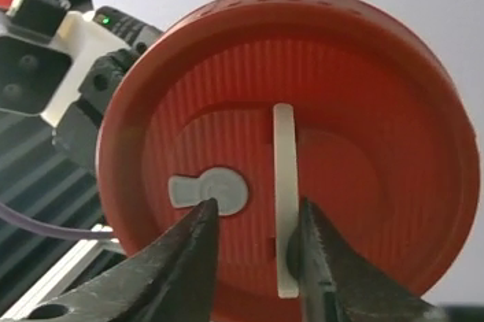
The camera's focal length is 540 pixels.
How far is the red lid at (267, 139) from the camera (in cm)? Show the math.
Actual size ≈ 10.7 cm
Edges: (152, 47), (439, 277)
Apparent size = √((439 - 152)² + (277 - 47)²) = 368 px
Distance = focal length · actual size / apparent size = 540 · 10.7 / 368 = 15.7 cm
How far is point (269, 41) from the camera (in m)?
0.143
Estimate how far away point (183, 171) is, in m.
0.163
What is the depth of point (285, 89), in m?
0.148
